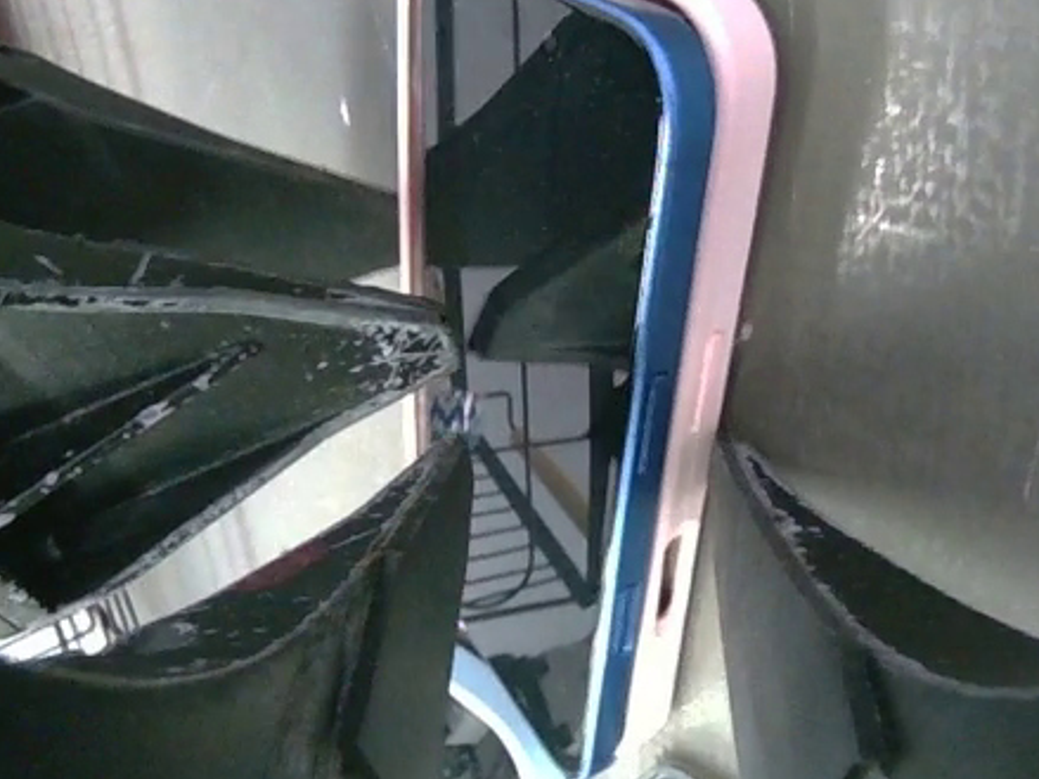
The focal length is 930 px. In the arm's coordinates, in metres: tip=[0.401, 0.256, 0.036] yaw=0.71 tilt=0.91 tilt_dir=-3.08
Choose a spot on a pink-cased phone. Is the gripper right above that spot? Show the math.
Pink-cased phone: at (713, 3)
Where the gripper would land: (592, 458)
Offset right in the image ≈ 0.017 m
Offset up in the image ≈ 0.069 m
Image right, in the arm's axes = (cos(yaw), sin(yaw)) = (cos(0.71), sin(0.71)) = (0.758, 0.652)
Image up, in the arm's axes = (-sin(yaw), cos(yaw)) = (-0.652, 0.758)
Move = offset right * image right + offset up * image up = 0.017 * (0.758, 0.652) + 0.069 * (-0.652, 0.758) = (-0.032, 0.063) m
Target = tip + move = (0.401, 0.256) + (-0.032, 0.063) = (0.369, 0.319) m
Distance to move = sqrt((-0.032)^2 + 0.063^2) = 0.071 m
Lined up (within 0.02 m)? 0.071 >= 0.02, so no
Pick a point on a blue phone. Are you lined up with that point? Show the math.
Blue phone: at (571, 86)
Where the gripper would land: (592, 458)
Offset right in the image ≈ -0.003 m
Offset up in the image ≈ 0.058 m
Image right, in the arm's axes = (cos(yaw), sin(yaw)) = (cos(0.71), sin(0.71)) = (0.758, 0.652)
Image up, in the arm's axes = (-sin(yaw), cos(yaw)) = (-0.652, 0.758)
Move = offset right * image right + offset up * image up = -0.003 * (0.758, 0.652) + 0.058 * (-0.652, 0.758) = (-0.040, 0.042) m
Target = tip + move = (0.401, 0.256) + (-0.040, 0.042) = (0.361, 0.298) m
Distance to move = sqrt((-0.040)^2 + 0.042^2) = 0.058 m
Lined up (within 0.02 m)? 0.058 >= 0.02, so no
